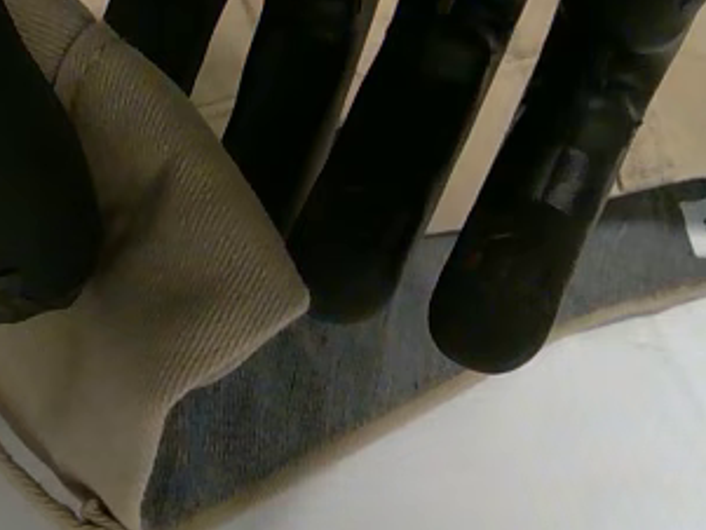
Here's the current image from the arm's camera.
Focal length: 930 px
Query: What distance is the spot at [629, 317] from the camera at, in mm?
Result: 257 millimetres.
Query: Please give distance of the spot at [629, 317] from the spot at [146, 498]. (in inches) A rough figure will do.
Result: 6 inches.
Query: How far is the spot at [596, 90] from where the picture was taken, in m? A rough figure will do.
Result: 0.12 metres.
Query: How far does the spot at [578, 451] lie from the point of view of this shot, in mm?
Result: 225 millimetres.
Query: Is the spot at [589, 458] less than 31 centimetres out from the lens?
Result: Yes.
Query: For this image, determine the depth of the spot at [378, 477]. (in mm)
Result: 191 millimetres.
